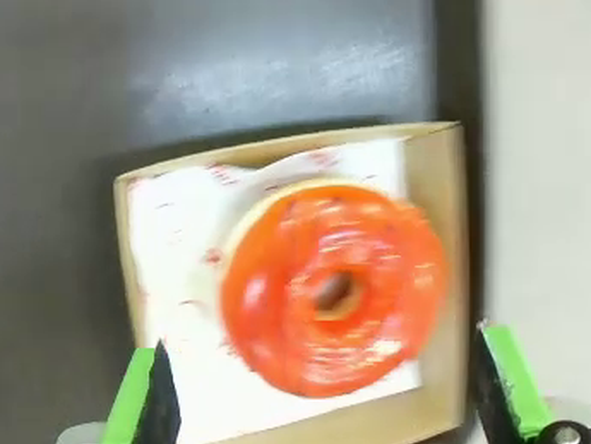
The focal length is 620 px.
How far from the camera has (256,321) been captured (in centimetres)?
23.9

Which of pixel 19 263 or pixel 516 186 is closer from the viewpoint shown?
pixel 19 263

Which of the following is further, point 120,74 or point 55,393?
point 55,393

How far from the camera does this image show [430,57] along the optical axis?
0.859ft

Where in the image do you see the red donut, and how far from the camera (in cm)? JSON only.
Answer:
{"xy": [334, 290], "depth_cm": 24.6}

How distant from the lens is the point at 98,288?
0.257 m

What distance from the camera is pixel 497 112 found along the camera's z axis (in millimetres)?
282

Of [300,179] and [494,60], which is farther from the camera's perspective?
[494,60]

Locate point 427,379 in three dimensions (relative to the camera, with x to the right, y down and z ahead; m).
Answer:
(0.062, 0.076, 0.286)

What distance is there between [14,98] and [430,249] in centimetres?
18.0

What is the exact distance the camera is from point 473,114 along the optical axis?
0.255 meters

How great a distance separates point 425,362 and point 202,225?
126mm

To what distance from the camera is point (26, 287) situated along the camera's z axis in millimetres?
250

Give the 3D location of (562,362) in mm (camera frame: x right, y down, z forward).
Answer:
(156, 85, 337)

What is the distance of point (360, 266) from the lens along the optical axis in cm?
24.2

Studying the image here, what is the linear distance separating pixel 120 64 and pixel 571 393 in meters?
0.312

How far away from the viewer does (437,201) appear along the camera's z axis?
253 millimetres

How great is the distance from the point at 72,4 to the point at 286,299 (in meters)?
0.143
